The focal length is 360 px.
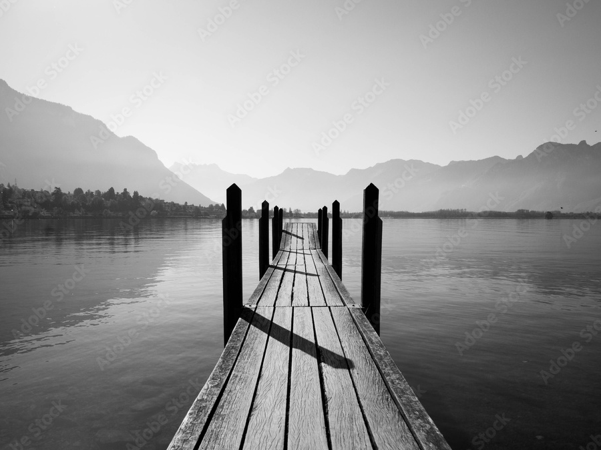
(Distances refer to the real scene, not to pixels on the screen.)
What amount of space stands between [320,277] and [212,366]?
327cm

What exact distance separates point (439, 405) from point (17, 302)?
45.1 feet

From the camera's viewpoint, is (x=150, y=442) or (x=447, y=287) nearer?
(x=150, y=442)

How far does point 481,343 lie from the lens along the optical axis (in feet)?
29.0

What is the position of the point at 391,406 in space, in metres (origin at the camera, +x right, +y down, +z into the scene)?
(0.77, 1.53, 3.03)

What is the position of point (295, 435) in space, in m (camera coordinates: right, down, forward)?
(-0.04, 1.54, 2.63)

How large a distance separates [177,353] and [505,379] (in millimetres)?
6822

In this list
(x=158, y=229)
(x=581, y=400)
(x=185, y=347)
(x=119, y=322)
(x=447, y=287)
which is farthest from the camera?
(x=158, y=229)

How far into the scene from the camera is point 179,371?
7275 millimetres

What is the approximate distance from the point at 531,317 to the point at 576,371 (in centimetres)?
415

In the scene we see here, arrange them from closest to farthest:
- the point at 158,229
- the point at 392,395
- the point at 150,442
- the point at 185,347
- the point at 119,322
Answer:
the point at 392,395 → the point at 150,442 → the point at 185,347 → the point at 119,322 → the point at 158,229

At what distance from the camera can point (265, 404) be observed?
3069mm

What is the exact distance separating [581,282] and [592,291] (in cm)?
230

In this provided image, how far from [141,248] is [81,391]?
2685 centimetres

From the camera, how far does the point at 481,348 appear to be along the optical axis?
8.52 meters

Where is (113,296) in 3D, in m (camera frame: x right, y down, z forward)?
(-7.20, 2.76, 13.95)

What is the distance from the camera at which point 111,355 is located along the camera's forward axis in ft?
26.7

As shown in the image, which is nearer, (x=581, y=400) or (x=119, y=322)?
(x=581, y=400)

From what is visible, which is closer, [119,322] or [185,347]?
[185,347]

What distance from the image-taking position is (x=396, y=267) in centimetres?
2134

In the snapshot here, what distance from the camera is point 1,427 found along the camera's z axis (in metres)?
5.27

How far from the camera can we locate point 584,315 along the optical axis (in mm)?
11256

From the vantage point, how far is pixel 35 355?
799cm
